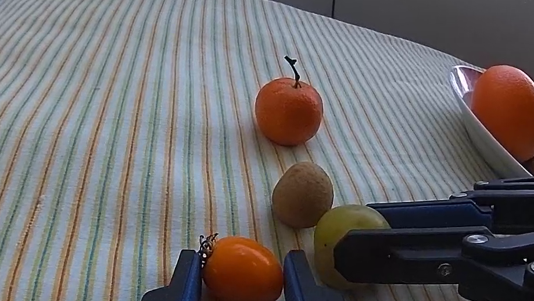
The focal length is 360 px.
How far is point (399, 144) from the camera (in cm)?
22.0
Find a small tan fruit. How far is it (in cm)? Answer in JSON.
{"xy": [303, 195], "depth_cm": 14.1}
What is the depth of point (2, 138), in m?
0.14
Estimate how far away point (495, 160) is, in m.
0.21
